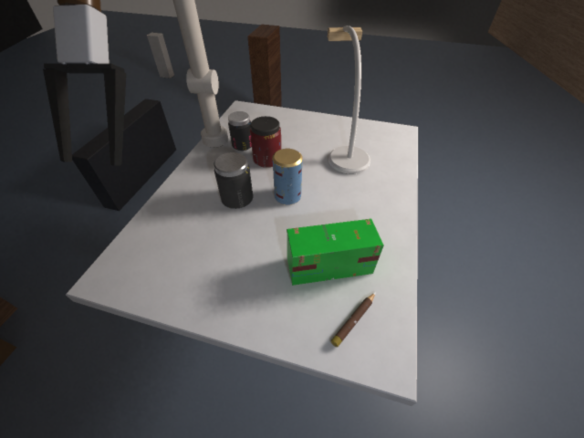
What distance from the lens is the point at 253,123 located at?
0.753 meters

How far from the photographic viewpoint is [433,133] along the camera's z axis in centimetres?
248.6

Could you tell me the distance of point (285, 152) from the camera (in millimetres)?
656

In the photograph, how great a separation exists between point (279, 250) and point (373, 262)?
193 millimetres

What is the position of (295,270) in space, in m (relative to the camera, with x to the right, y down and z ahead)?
(0.006, 0.093, 0.535)

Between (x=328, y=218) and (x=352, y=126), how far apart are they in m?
0.252

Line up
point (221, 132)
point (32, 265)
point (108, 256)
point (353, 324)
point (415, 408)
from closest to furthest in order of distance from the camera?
point (353, 324), point (108, 256), point (221, 132), point (415, 408), point (32, 265)

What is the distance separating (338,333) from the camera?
1.631ft

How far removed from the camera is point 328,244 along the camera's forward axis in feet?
1.712

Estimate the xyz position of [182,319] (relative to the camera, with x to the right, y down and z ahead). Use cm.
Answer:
(-19.3, 17.8, 52.7)

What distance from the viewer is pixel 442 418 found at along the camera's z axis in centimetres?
114.6

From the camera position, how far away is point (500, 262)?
162.7 cm

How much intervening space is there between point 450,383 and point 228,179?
124.5 centimetres

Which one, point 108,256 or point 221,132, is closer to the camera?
point 108,256

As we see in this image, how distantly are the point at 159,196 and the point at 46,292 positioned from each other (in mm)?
1256

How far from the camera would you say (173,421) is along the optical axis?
1138mm

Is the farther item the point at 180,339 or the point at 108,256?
the point at 180,339
